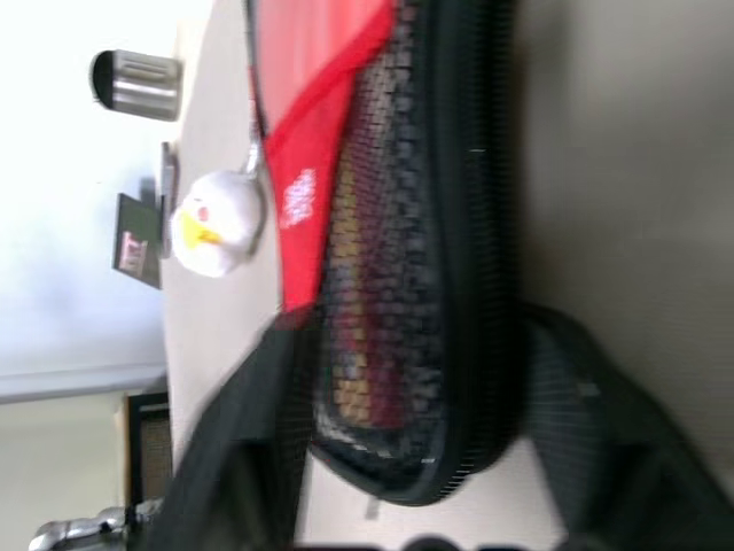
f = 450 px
**How far away does pixel 617,241 sit from the point where this was shot?
A: 0.086 m B: 0.044 m**
A

**What's the z-distance of pixel 696,192 from the camera?
A: 0.232 m B: 0.134 m C: 0.077 m**
C

**How far apart are pixel 637,148 and pixel 696,192 in real space, point to point?**
0.013 m

**Estimate the distance that separates pixel 526,420 and pixel 617,241.
A: 0.023 m B: 0.062 m C: 0.038 m**
C

**What's the range from the camera to pixel 609,55?
A: 0.042 m B: 0.086 m C: 0.010 m D: 0.021 m**
B

